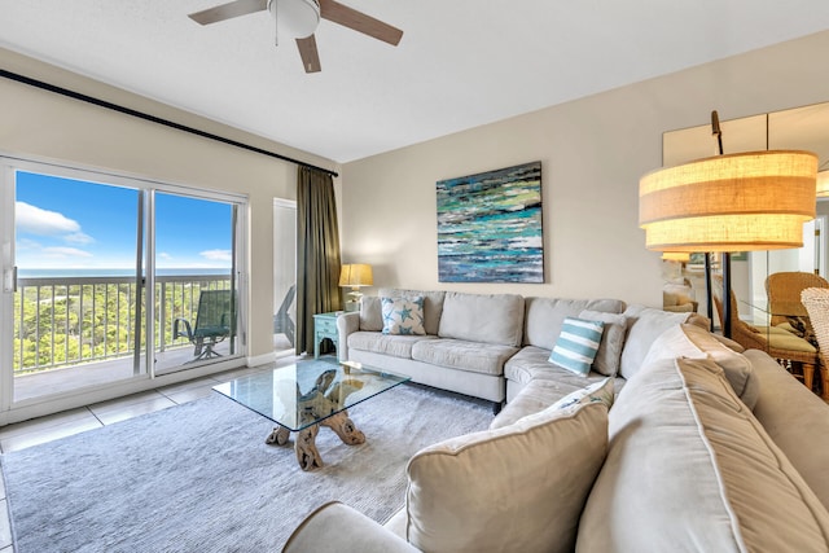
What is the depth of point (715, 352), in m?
1.05
